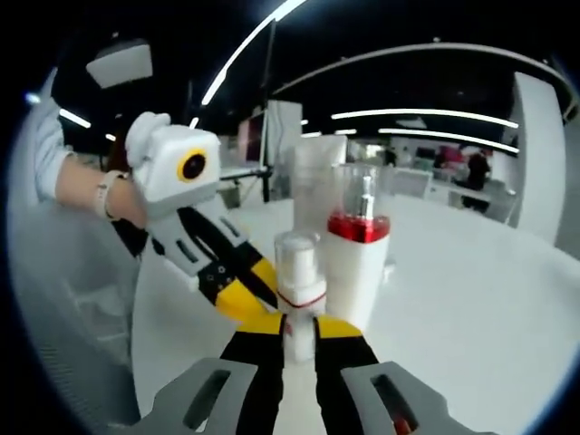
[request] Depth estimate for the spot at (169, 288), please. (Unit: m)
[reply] 0.233 m
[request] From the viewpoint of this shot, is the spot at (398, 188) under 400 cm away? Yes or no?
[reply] yes
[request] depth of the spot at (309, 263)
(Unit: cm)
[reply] 10.2 cm
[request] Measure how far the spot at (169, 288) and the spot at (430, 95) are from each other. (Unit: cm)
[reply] 455.6 cm
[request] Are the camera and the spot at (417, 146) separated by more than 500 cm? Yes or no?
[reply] no
